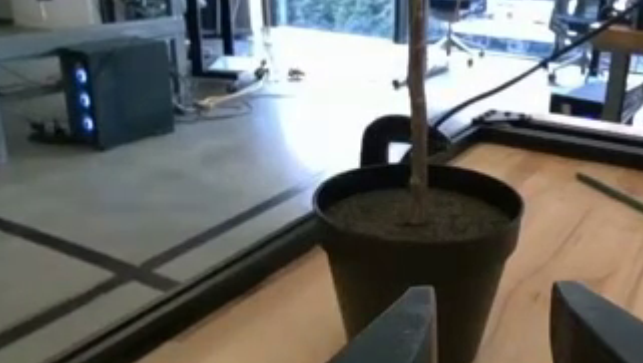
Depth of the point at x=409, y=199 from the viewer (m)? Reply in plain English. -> Its depth is about 0.41 m.
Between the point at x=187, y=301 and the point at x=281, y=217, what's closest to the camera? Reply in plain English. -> Should be the point at x=187, y=301.
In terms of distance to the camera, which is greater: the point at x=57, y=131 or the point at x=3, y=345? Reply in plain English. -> That's the point at x=57, y=131.
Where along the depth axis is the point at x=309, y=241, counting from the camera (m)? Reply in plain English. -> Estimated at 0.53 m.
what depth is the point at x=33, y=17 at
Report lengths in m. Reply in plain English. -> Roughly 3.85 m.
